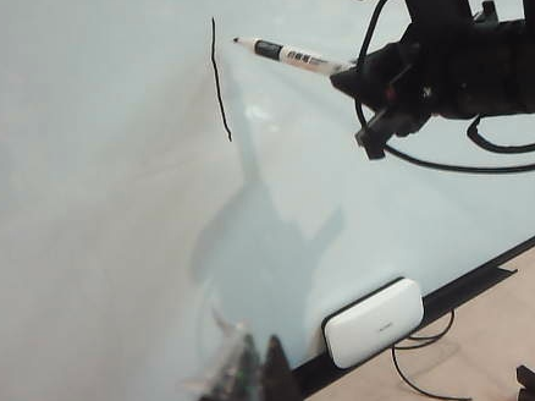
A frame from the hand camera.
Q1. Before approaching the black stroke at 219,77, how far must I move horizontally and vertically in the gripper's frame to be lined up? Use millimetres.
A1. 82 to the left, 126 down

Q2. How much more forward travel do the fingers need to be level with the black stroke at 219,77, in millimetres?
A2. 413

